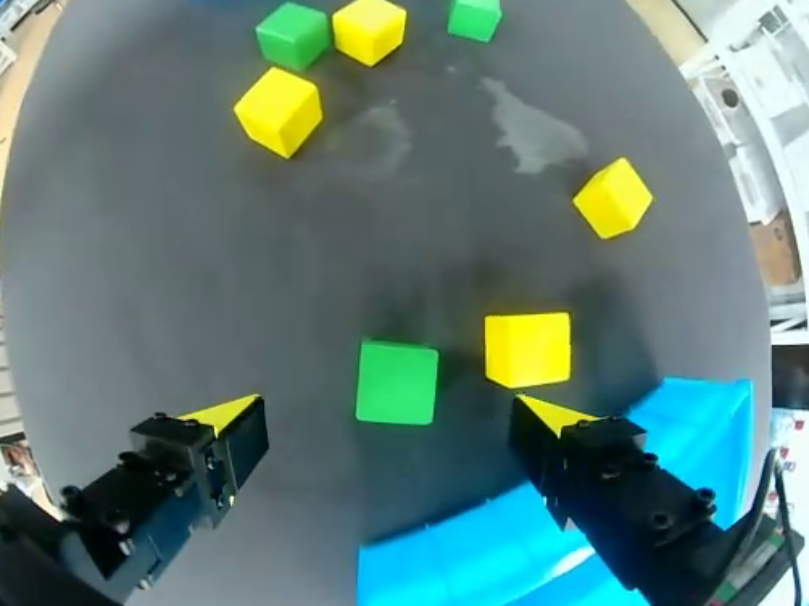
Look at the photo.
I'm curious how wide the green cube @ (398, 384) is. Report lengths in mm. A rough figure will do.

approximately 29 mm

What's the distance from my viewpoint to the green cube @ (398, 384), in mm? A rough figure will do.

approximately 121 mm

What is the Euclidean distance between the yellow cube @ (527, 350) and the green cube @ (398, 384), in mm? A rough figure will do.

approximately 53 mm

